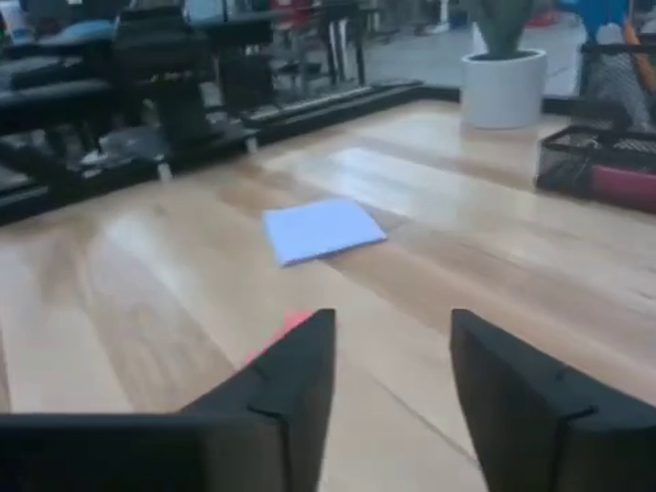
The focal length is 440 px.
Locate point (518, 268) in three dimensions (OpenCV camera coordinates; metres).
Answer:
(0.112, 0.013, 0.255)

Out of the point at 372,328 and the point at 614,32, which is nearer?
the point at 372,328

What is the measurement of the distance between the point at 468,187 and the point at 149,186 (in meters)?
0.329

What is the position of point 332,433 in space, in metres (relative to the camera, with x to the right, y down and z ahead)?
(0.002, 0.074, 0.174)

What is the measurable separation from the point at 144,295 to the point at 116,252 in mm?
82

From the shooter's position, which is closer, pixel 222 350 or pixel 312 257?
pixel 222 350

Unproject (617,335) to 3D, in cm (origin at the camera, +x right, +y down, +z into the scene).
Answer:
(13.5, 4.2, 19.8)

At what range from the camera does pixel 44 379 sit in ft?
0.747

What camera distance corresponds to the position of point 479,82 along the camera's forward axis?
49.3 cm

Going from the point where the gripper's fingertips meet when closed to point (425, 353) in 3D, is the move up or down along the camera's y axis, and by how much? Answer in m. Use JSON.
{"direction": "down", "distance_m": 0.031}

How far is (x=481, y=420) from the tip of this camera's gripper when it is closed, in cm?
3.1

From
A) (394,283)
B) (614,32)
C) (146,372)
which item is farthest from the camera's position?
(614,32)

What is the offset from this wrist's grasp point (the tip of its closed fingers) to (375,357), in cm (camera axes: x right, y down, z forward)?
(0.6, 3.4, 10.0)

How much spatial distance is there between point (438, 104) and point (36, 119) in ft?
2.322

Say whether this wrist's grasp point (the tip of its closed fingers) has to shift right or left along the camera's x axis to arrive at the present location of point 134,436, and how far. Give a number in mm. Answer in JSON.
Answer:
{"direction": "left", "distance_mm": 32}

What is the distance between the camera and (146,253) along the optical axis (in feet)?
1.114

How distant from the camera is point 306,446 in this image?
0.073 m

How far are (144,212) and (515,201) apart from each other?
323 millimetres

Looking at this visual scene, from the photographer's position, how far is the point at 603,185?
311 millimetres

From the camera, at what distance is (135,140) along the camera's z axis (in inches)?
21.88

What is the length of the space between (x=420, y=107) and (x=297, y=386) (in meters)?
0.643

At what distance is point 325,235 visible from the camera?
31.8cm

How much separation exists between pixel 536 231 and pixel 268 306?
183 millimetres

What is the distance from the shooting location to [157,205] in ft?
1.395

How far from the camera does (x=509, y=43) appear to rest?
19.01 inches

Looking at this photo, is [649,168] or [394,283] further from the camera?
[649,168]

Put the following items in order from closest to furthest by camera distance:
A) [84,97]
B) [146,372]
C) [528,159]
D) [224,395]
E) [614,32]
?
[224,395]
[146,372]
[614,32]
[528,159]
[84,97]
